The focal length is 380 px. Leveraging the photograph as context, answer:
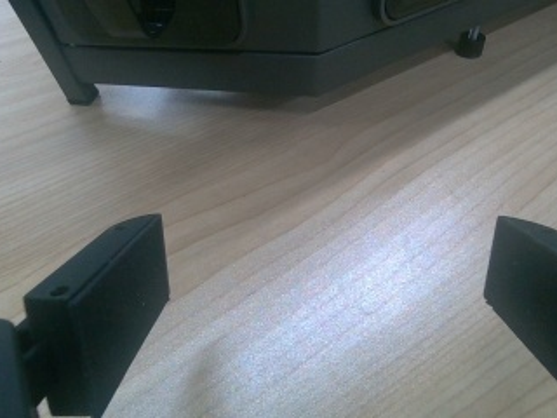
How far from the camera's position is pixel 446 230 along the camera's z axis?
3.94 inches

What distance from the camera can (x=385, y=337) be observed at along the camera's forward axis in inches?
3.26

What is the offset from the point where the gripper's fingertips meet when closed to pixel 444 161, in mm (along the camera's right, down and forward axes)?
(38, -23, 5)

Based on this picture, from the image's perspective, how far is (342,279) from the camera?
0.305ft

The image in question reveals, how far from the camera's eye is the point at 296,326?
8.6cm

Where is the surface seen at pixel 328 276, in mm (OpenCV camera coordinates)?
(12, 17, 94)

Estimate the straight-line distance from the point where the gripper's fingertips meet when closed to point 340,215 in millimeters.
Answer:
10

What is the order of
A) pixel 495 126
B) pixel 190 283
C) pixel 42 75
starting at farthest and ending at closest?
pixel 42 75 > pixel 495 126 > pixel 190 283

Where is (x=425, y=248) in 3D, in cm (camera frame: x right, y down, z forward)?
(3.8, 1.0, 9.7)

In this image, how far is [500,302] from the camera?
7.2cm

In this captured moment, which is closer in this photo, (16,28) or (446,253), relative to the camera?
(446,253)

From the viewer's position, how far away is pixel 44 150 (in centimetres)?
13.4

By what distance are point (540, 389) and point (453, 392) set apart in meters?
0.02

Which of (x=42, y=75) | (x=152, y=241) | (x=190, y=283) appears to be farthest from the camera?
(x=42, y=75)

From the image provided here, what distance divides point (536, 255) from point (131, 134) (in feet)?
0.41

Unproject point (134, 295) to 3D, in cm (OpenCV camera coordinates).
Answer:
(-2.4, 1.4, 6.4)

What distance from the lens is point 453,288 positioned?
89 mm

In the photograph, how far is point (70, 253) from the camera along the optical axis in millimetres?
103

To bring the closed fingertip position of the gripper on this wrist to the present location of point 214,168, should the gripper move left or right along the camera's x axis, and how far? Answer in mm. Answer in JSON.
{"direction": "left", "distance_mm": 35}

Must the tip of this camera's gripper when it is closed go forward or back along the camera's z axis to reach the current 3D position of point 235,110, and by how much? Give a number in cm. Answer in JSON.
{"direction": "forward", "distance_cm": 2.9}

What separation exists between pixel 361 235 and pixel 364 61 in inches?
2.34

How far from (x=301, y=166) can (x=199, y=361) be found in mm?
65

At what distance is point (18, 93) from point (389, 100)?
151 mm

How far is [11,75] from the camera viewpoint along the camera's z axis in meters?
0.17

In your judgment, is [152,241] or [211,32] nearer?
[152,241]

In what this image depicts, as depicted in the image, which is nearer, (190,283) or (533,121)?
(190,283)

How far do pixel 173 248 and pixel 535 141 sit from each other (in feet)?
0.39
